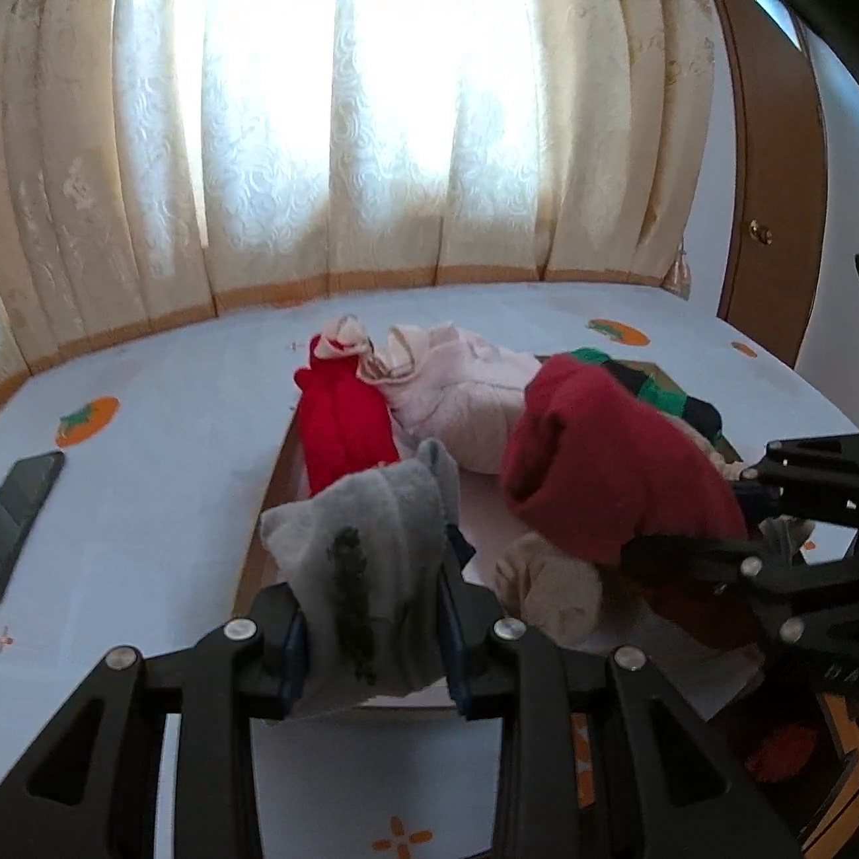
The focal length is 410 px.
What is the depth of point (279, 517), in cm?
10.2
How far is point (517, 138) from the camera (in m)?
0.419
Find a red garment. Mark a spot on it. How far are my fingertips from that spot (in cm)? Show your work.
Where the fingertips would meet: pixel (375, 556), depth ≈ 13.1 cm
Red garment: pixel (345, 419), depth ≈ 21.2 cm
Ahead = object depth - fingertip depth = 21.2 - 13.1 = 8.1 cm
Right of the fingertips ≈ -1.6 cm
Down from the fingertips ≈ -5.1 cm
Distance = √(ahead² + right² + down²) = √(8.1² + (-1.6)² + (-5.1)²) = 9.7 cm
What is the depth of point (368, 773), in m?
0.121
